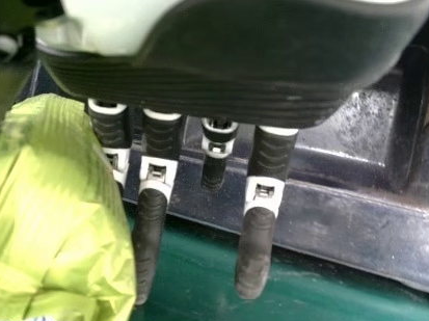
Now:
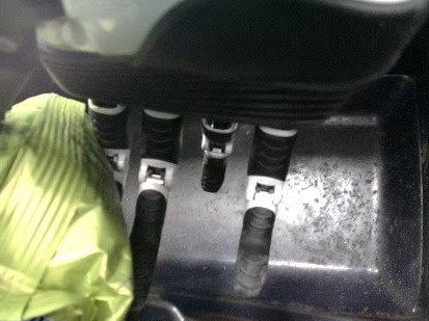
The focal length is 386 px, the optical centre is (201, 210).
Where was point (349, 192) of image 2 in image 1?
[375, 113]
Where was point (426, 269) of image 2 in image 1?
[411, 169]
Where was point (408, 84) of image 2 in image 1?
[423, 53]
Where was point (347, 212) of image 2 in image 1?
[372, 126]
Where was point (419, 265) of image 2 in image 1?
[408, 166]
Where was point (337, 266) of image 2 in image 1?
[361, 158]
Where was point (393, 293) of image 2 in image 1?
[391, 179]
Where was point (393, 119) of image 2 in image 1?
[410, 72]
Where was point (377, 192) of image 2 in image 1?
[392, 116]
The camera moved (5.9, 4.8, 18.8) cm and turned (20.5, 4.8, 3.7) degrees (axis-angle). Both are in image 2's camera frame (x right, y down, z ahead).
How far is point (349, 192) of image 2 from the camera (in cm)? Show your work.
Match in image 1: (375, 113)
Lens distortion: too large to triangulate
Depth ≈ 29.0 cm
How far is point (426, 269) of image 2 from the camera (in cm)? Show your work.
Match in image 1: (411, 169)
Lens distortion: too large to triangulate
Depth ≈ 22.7 cm
